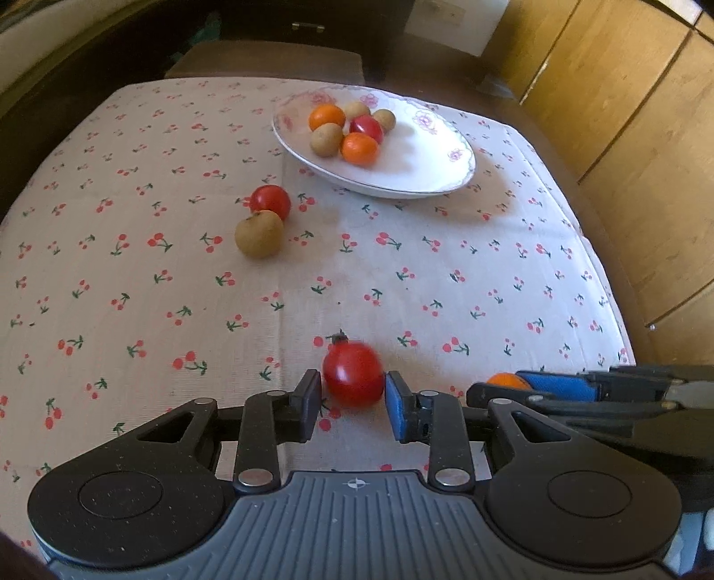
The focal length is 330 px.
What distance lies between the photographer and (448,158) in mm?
291

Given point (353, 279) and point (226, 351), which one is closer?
point (226, 351)

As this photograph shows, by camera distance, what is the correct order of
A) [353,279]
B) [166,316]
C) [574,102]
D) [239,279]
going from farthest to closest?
[574,102] > [353,279] > [239,279] > [166,316]

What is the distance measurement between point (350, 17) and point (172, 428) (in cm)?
103.7

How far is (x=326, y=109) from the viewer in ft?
0.851

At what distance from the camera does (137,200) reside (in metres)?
0.202

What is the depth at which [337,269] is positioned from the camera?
21.7cm

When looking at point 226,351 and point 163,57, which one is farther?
point 163,57

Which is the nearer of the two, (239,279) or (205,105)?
(239,279)

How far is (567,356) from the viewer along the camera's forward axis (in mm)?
226

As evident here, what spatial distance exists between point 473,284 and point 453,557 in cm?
21.7

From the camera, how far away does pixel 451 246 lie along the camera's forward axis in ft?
0.830

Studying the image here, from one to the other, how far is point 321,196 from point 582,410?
0.725 ft

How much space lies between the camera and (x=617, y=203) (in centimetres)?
58.4

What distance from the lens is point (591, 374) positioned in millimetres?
150

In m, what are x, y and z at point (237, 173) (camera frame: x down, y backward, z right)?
(-0.102, -0.241, -0.095)

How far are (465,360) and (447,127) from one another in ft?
0.778

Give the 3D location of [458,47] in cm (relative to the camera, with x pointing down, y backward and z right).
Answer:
(-106.8, -105.8, 42.6)

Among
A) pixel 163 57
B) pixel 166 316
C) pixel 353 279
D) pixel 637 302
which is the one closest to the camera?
pixel 166 316

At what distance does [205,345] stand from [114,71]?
0.467 metres

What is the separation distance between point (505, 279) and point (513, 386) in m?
0.111

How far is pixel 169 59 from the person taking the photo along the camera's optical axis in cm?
47.5

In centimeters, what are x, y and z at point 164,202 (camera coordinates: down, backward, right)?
(-7.3, -20.8, -14.0)
